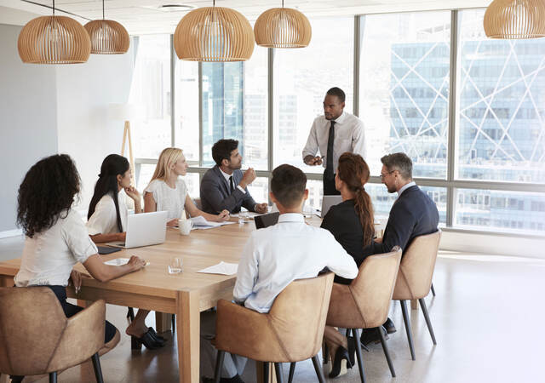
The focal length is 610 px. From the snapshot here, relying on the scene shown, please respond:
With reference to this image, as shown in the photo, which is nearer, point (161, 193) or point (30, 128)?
point (161, 193)

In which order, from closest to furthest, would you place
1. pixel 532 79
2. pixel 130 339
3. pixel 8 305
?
pixel 8 305 < pixel 130 339 < pixel 532 79

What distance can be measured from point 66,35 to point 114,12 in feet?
13.1

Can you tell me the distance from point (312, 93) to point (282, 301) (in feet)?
21.0

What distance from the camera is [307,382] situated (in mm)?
3777

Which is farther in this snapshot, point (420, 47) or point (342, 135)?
point (420, 47)

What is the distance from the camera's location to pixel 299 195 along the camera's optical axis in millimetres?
2986

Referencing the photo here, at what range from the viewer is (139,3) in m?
7.45

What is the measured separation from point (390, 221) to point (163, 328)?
191 cm

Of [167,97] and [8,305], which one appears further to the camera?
[167,97]

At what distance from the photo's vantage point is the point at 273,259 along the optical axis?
2.86 meters

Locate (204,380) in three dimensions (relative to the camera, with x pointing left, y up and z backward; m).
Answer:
(0.41, -1.13, -3.67)

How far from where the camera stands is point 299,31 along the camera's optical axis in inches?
186

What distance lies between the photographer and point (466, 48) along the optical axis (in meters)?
7.87

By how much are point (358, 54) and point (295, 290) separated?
6.13m

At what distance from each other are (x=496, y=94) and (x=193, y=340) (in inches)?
240

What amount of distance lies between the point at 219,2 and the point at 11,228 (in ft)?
13.8

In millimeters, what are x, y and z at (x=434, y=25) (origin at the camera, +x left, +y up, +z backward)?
(-2117, 2173, -7996)

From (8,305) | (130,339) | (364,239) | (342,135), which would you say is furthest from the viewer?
(342,135)

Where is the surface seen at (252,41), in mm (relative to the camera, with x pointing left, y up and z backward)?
(133, 996, -4059)

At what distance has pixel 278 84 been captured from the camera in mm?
9117

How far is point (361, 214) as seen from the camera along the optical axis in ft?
12.0

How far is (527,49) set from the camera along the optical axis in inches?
296
